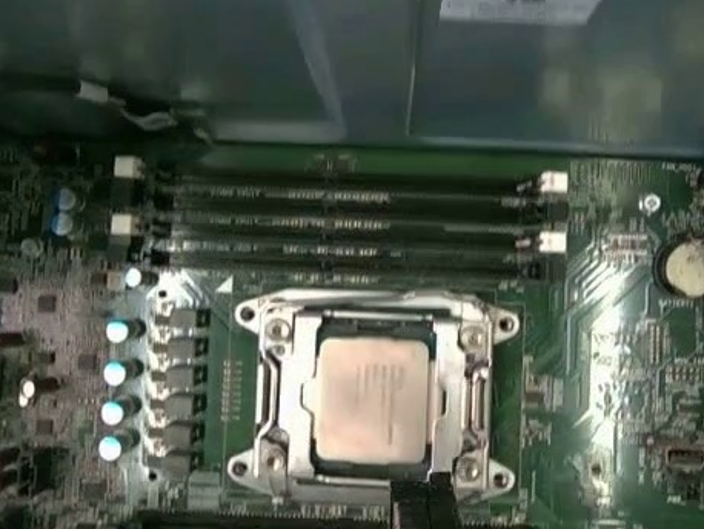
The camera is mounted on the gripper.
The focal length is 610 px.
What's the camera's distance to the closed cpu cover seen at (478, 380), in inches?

8.4 inches.

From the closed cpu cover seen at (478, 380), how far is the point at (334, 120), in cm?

10.2 centimeters.

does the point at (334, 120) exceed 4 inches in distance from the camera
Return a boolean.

True

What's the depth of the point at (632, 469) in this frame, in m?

0.214 meters.

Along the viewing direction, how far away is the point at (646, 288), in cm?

21.7 centimeters.

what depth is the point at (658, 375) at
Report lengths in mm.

215 millimeters.

